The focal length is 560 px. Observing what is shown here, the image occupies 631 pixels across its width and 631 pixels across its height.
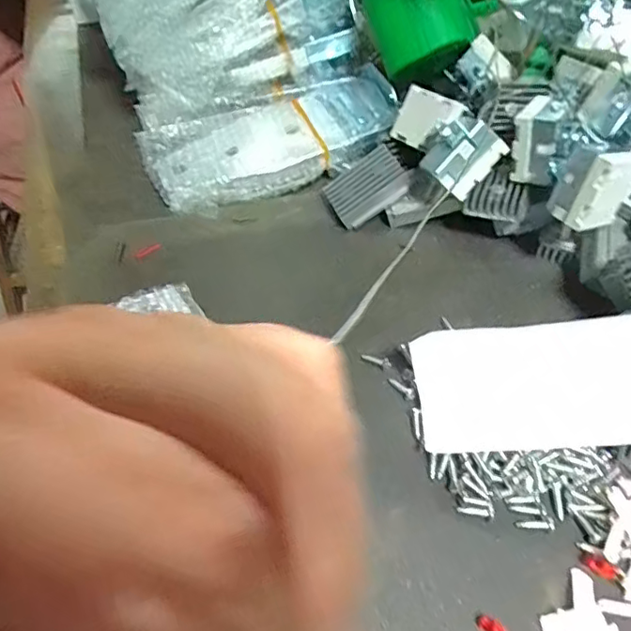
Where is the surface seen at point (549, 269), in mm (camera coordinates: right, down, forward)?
(129, -26, 307)

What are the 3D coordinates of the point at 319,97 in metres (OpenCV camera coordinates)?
(0.003, -0.147, 0.376)

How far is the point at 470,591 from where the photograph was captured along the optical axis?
0.665 ft

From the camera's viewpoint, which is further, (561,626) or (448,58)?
(448,58)

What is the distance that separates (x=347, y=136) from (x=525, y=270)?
13.6cm

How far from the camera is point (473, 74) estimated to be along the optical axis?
32.8 centimetres

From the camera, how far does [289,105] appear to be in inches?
14.51

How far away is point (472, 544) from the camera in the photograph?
214 millimetres

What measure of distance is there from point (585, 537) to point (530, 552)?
0.023 m

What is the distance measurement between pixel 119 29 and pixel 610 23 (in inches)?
11.16

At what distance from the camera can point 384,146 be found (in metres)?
0.338

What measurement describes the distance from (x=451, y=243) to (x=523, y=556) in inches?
6.88

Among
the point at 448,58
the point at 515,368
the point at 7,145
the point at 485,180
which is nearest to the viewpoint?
the point at 515,368

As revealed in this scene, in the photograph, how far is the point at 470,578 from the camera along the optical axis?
206mm

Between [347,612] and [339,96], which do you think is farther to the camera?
[339,96]

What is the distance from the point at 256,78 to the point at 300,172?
0.281ft

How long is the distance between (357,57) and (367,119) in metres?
0.066

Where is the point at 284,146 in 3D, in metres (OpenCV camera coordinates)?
(-0.020, -0.105, 0.346)

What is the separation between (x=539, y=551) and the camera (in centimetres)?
21.2

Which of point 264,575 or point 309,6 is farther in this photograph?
point 309,6

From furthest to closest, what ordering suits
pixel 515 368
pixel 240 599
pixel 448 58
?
1. pixel 448 58
2. pixel 515 368
3. pixel 240 599

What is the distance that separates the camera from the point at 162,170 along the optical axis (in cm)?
34.6

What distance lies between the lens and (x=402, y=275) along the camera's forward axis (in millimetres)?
304
